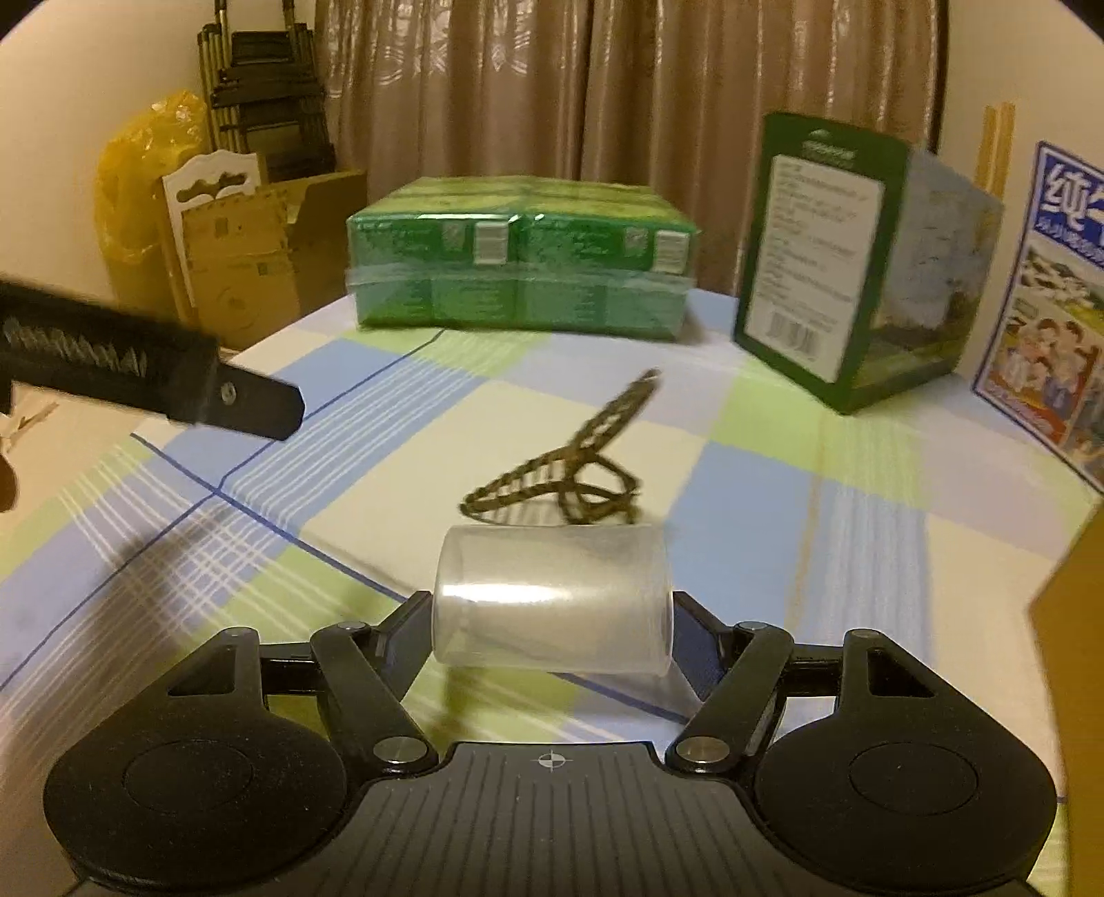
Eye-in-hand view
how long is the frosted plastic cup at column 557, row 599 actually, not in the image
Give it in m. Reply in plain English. Based on the photo, the length of the frosted plastic cup at column 557, row 599 is estimated at 0.063m.
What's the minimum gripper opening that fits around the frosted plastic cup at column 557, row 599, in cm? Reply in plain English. Width-wise, the frosted plastic cup at column 557, row 599 comes in at 4.1cm.
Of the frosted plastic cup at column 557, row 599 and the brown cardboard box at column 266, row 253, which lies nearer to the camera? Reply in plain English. The frosted plastic cup at column 557, row 599 and the brown cardboard box at column 266, row 253 differ in depth, and the closer of them is the frosted plastic cup.
